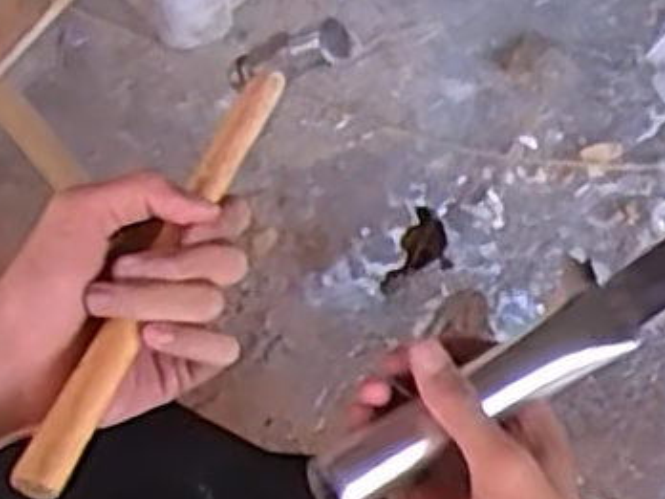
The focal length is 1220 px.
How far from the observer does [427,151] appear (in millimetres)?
786

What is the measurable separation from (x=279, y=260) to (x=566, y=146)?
0.207 metres

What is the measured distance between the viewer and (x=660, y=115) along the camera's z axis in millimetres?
818

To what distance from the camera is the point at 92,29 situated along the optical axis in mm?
816

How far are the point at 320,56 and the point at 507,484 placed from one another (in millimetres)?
225

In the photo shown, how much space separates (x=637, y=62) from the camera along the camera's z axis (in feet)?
2.753

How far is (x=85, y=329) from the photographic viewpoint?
53.5cm

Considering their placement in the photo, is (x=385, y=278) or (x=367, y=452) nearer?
(x=367, y=452)

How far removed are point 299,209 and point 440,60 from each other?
153 mm

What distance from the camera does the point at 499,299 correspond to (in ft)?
2.390

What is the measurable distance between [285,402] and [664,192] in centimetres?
28.2

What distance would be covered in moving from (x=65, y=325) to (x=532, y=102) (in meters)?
0.400

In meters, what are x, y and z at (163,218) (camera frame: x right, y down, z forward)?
(-0.075, -0.014, 0.544)

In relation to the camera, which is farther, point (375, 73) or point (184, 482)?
point (375, 73)

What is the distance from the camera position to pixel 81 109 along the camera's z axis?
78.9 centimetres

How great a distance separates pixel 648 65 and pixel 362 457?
42.4cm

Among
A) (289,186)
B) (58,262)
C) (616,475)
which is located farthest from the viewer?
(289,186)

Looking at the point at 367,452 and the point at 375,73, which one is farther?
the point at 375,73

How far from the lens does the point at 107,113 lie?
30.88 inches

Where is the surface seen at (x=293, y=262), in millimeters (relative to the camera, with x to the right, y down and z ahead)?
(-24, 8, 747)

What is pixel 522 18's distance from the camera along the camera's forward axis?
84.8 centimetres

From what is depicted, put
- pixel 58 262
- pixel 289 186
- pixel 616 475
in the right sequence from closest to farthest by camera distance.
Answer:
pixel 58 262
pixel 616 475
pixel 289 186

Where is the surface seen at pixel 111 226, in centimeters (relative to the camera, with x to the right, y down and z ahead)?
(-9.8, -1.0, 54.4)
